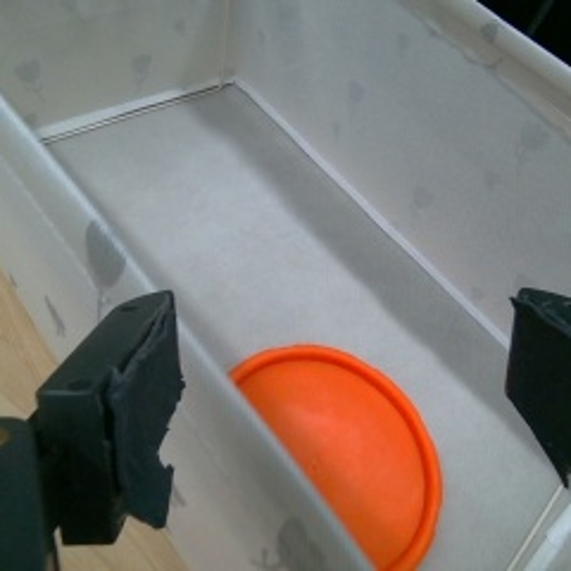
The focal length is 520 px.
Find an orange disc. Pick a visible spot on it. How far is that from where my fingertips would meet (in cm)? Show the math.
Where the fingertips would meet: pixel (342, 315), depth ≈ 11.2 cm
Orange disc: pixel (346, 448), depth ≈ 32.1 cm
Forward = object depth − fingertip depth = 32.1 − 11.2 = 20.9 cm
Right of the fingertips ≈ 1.9 cm
Down from the fingertips ≈ 9.5 cm
Distance = √(forward² + right² + down²) = √(20.9² + 1.9² + 9.5²) = 23.0 cm
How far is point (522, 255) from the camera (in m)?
0.36
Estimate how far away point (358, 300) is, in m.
0.39
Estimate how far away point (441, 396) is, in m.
0.36
